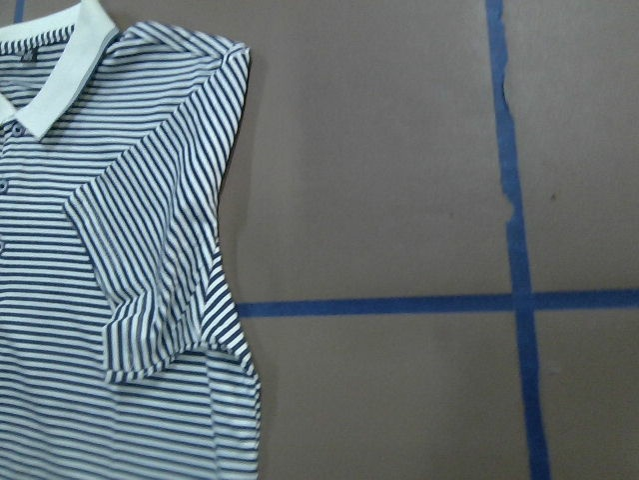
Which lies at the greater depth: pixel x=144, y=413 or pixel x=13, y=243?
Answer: Pixel x=13, y=243.
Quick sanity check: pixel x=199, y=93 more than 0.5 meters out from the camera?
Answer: No.
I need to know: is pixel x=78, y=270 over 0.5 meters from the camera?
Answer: No.
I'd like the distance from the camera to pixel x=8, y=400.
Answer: Roughly 0.340 meters.
